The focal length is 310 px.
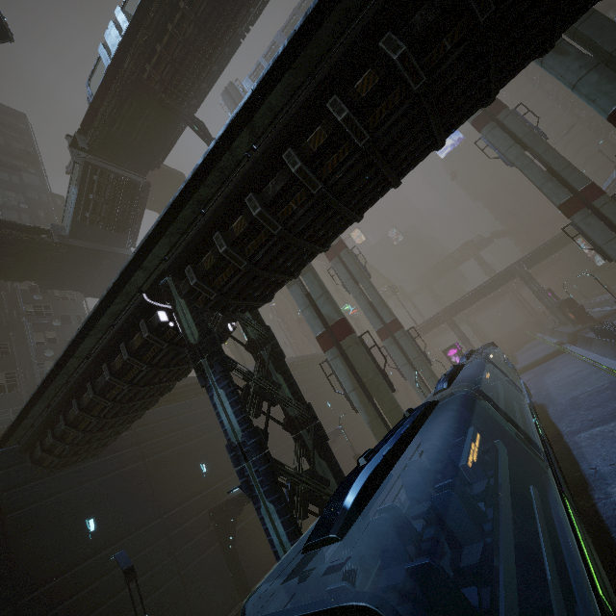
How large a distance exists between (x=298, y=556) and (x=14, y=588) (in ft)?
44.6

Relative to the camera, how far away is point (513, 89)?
76062mm

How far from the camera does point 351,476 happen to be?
4414mm

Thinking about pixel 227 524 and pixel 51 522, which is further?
pixel 227 524

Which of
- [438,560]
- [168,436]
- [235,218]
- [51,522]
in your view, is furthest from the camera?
[168,436]

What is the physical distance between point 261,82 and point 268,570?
24932 mm

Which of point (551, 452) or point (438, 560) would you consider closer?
point (438, 560)

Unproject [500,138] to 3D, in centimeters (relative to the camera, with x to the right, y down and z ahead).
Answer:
(1402, -1240, 2248)

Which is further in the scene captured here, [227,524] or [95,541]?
[227,524]

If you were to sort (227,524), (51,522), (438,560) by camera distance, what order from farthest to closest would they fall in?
(227,524) → (51,522) → (438,560)

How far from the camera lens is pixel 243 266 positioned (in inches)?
314

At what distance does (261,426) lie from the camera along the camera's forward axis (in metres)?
26.0

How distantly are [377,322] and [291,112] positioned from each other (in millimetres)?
22041

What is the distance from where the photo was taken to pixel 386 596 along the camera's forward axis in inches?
332

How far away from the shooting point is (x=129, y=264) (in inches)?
336

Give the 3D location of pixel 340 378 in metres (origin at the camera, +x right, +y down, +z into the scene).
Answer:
(1.79, 3.93, 17.12)

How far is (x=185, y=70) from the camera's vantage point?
19266 mm

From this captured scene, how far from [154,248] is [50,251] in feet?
69.6

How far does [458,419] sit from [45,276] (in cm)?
3054

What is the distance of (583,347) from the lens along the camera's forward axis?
32.6m

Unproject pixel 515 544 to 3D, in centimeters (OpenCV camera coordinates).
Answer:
(390, 445, 580)

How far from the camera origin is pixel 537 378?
105ft

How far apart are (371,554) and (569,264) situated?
9333 cm
